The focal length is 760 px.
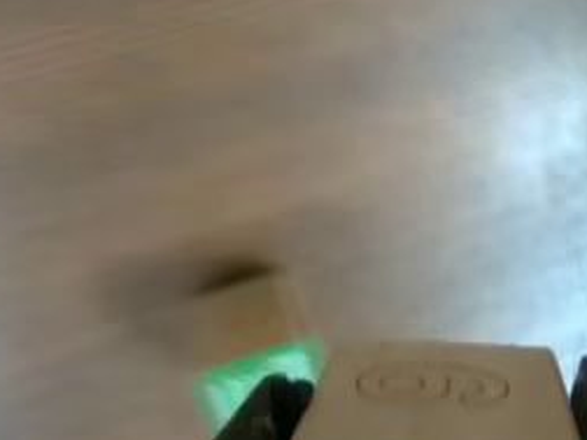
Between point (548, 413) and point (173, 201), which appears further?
point (173, 201)

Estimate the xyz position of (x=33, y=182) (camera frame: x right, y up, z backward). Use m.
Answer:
(-0.064, 0.010, -0.204)

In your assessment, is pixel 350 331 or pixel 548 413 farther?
pixel 350 331

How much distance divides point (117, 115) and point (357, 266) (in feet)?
0.283

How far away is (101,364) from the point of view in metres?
0.239

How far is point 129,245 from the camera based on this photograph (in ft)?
0.720

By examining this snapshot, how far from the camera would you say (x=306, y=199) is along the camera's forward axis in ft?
0.729

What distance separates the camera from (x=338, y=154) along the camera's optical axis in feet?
0.709

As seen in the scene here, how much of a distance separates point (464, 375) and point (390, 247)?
0.152 m

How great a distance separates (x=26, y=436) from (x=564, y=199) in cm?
18.2

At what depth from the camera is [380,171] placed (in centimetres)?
22.2

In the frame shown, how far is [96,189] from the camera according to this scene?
208 mm

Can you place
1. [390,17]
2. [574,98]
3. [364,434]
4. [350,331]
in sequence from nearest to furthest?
1. [364,434]
2. [390,17]
3. [574,98]
4. [350,331]

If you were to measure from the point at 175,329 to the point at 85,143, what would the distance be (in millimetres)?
66

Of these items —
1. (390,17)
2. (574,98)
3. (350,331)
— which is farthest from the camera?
(350,331)

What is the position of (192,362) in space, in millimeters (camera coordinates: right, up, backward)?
(-30, -43, -246)

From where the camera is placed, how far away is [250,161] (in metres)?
0.213

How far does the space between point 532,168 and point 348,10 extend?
0.269ft

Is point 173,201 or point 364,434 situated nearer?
point 364,434

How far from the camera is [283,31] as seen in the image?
19.4 centimetres

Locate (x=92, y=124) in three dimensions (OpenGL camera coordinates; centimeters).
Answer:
(-4.9, 2.4, -19.8)

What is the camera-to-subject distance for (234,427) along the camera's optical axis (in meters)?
0.083
